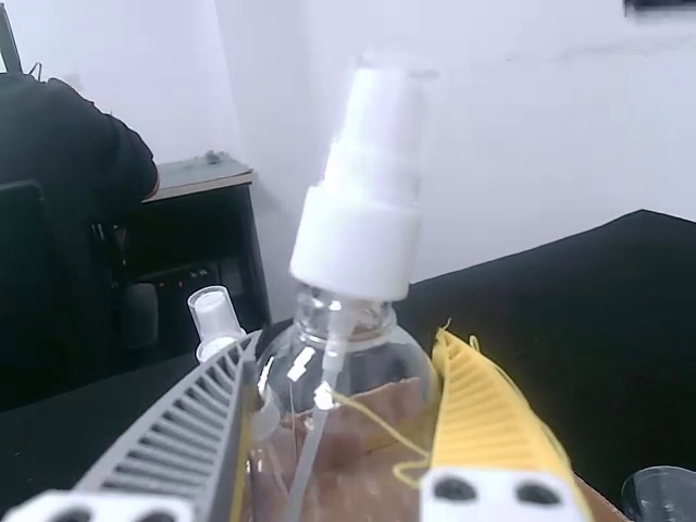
Q1. How much farther off is point (281, 94) than point (346, 164)?
A1. 133.7cm

Q2. How much farther off is point (169, 90) than point (76, 422)?
A2. 118.3cm

Q3. How much farther off is point (335, 37) than point (372, 99)?
A3. 108.1cm

